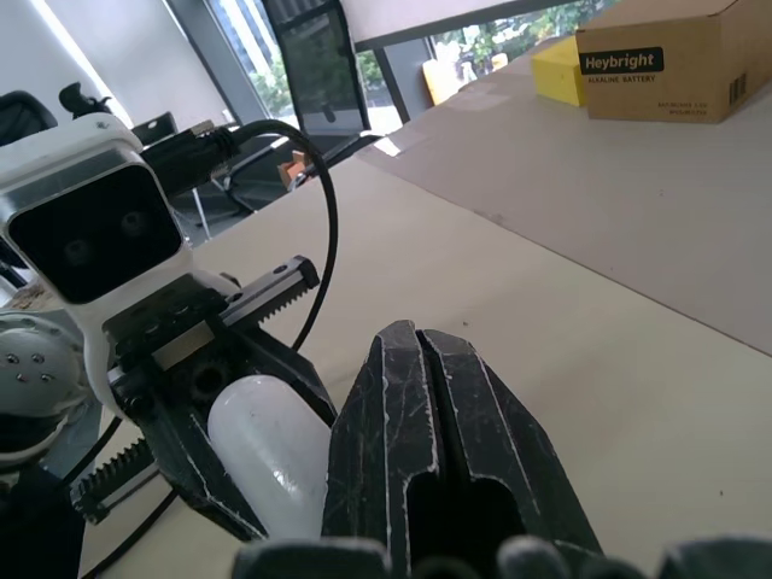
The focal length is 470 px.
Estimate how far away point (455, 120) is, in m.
0.64
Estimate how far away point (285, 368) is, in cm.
12.9
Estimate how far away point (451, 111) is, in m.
0.67
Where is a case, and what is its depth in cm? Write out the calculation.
Pixel: (272, 452)
Edge pixels: (236, 485), (327, 426)
Size in the image = sqrt((327 - 236)^2 + (485 - 426)^2) = 108 px
Actual size ≈ 2.1 cm
Distance = focal length * actual size / size in the image = 470 * 2.1 / 108 = 9.1 cm
